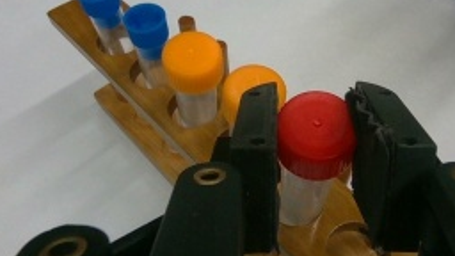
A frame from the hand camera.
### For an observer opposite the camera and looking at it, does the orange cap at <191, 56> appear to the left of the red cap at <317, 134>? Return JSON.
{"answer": "no"}

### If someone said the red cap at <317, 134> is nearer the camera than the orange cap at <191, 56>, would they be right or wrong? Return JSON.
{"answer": "right"}

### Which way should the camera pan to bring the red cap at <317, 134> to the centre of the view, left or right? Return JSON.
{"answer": "right"}

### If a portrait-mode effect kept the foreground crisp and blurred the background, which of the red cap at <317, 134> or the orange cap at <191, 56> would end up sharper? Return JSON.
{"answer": "the red cap"}

